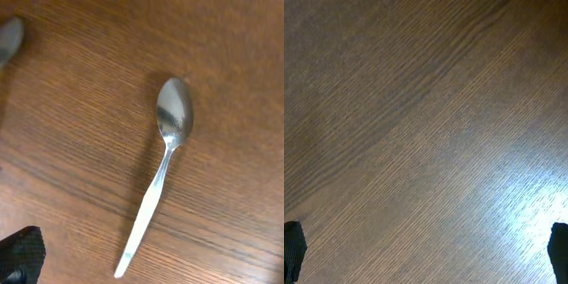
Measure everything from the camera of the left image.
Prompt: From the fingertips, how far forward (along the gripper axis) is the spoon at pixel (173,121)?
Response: 3.4 inches

